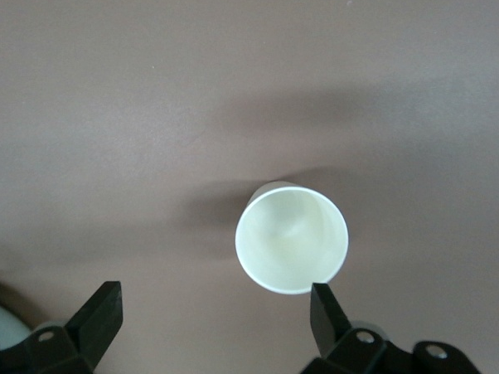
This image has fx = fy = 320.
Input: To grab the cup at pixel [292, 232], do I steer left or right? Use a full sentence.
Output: Aligning the TCP with the cup at pixel [292, 232] requires a shift to the right.
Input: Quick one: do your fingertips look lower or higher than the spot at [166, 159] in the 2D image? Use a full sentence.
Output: The fingertips are lower in the 2D image.
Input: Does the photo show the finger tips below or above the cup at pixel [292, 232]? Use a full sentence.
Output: The finger tips appear below the cup at pixel [292, 232] in the photo.
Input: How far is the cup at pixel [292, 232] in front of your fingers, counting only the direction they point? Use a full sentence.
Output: Measured along the approach axis, the fingertips are short of the cup at pixel [292, 232] by 13.8 cm.
